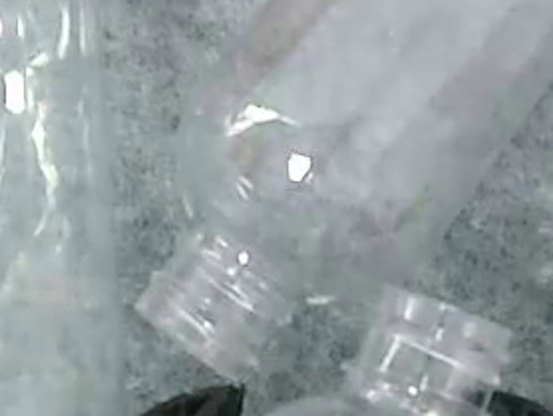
The camera is separated from point (x=96, y=267) by 15.0 centimetres.
The distance from the camera to point (x=414, y=196) is 14.0 centimetres.
The range from the camera to point (x=122, y=12) is 16.2 centimetres.
Point (x=498, y=206) is at a depth of 15.7 centimetres.
Point (x=347, y=60) has a depth from the camera of 14.3 centimetres.
